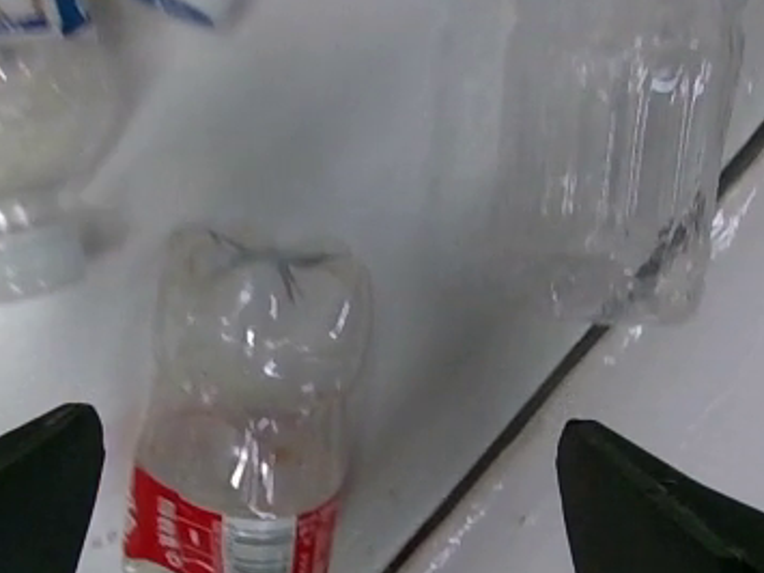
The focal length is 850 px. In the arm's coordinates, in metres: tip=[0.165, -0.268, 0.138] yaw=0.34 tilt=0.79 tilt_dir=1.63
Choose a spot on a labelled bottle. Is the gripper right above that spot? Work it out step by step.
Labelled bottle: pixel (261, 326)
Going straight down, the gripper lands at: (261, 362)
Gap right in the picture ≈ 0.000 m
Gap up in the picture ≈ 0.009 m
Picture right, in the arm's axes = (cos(yaw), sin(yaw)) = (cos(0.34), sin(0.34)) = (0.943, 0.333)
Picture up, in the arm's axes = (-sin(yaw), cos(yaw)) = (-0.333, 0.943)
Move = gap right · picture right + gap up · picture up = 0.000 · (0.943, 0.333) + 0.009 · (-0.333, 0.943) = (-0.003, 0.008) m
Target = tip + move = (0.165, -0.268) + (-0.003, 0.008) = (0.162, -0.260) m
Length of the move = √((-0.003)² + 0.008²) = 0.009 m
Lined up (within 0.02 m)? 0.009 < 0.02, so yes
